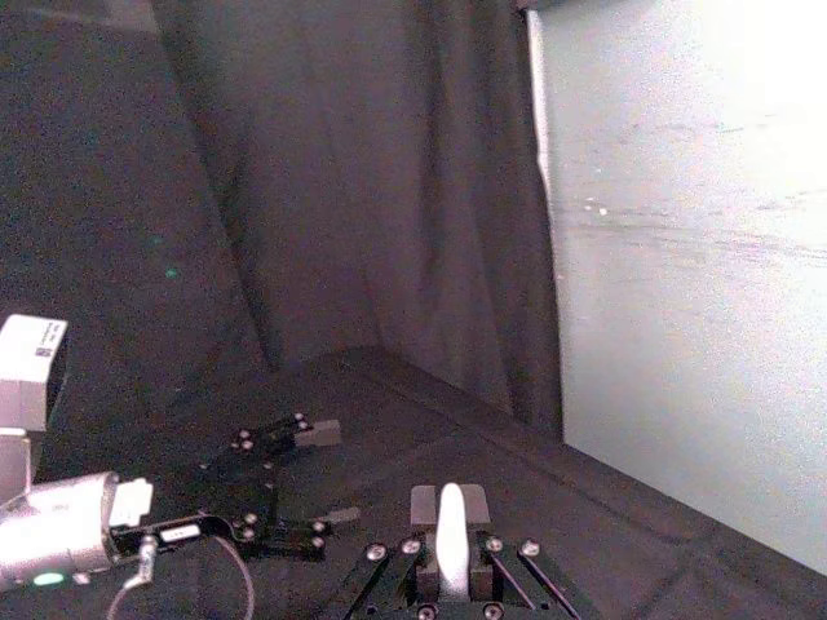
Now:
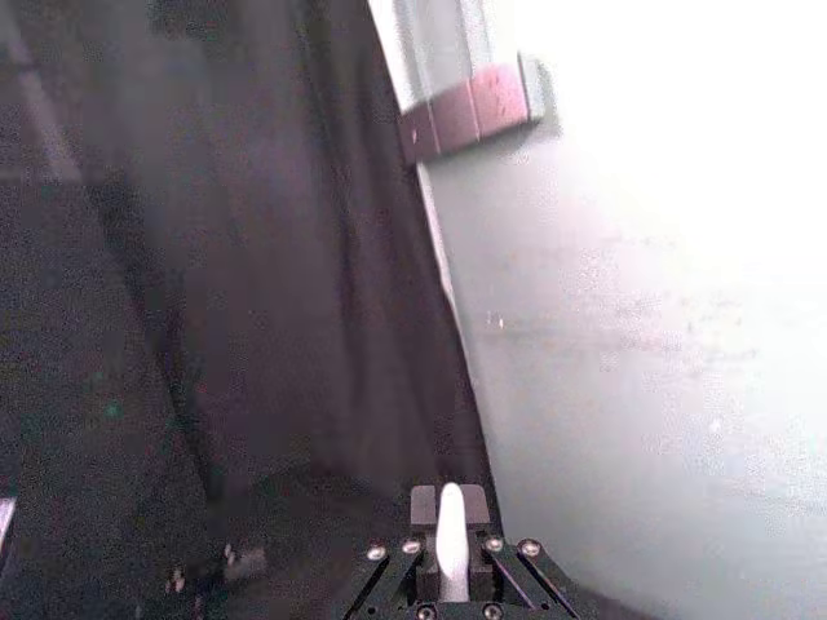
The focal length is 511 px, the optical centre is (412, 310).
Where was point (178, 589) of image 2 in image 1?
[246, 450]
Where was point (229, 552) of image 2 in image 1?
[300, 418]
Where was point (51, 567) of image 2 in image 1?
[116, 416]
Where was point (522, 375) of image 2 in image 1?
[617, 272]
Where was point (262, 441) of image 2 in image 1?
[324, 316]
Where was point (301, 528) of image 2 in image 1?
[364, 409]
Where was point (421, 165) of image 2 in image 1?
[534, 13]
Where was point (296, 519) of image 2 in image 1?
[358, 399]
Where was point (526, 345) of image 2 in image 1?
[628, 238]
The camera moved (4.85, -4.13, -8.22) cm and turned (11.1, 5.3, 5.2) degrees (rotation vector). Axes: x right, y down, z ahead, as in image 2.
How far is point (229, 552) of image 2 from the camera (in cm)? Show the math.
In image 1: (300, 418)
Lens distortion: small
Without the rotation = (300, 418) rotated by (-11.1, -5.3, -5.2) degrees = (256, 545)
Disparity in x = 256 - 229 = 27 px
Pixels from centre = 256 - 412 = -156 px
Depth = (focal length * move right - pixels from centre * move ahead) / disparity = (511 * 4.85 - (-156) * (-8.22)) / 27 = (2478.35 - 1282.32) / 27 = 1196.03 / 27 = 44.3 cm
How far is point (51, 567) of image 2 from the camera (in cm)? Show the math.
In image 1: (116, 416)
Lens distortion: small
Without the rotation = (116, 416) rotated by (-11.1, -5.3, -5.2) degrees = (42, 569)
Disparity in x = 42 - 51 = -9 px, too small to triangulate
Depth: about 71.1 cm
